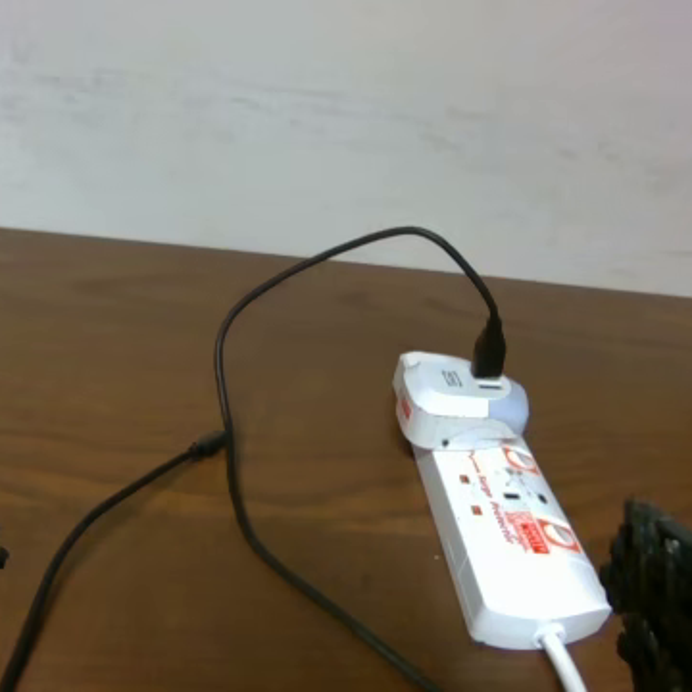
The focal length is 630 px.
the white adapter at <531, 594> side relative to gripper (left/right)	Right
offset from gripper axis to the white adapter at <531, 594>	Right: 10.7 centimeters / down: 14.2 centimeters
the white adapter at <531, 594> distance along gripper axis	13.0 centimeters
